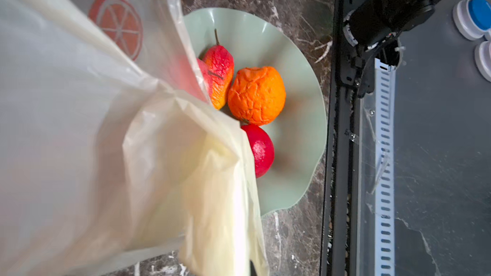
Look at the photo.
how wide the orange fruit located at [257, 95] is, in m? Just the number. Answer: 0.067
I'm trying to tell which is farther from the camera, the smooth red fruit located at [259, 141] or the pale green wavy-rimmed dish located at [257, 44]. Answer: pale green wavy-rimmed dish
Please compute the straight-line distance between the smooth red fruit located at [259, 141] and the pale green wavy-rimmed dish located at [257, 44]. (Unit: m) Just the number. Answer: 0.121
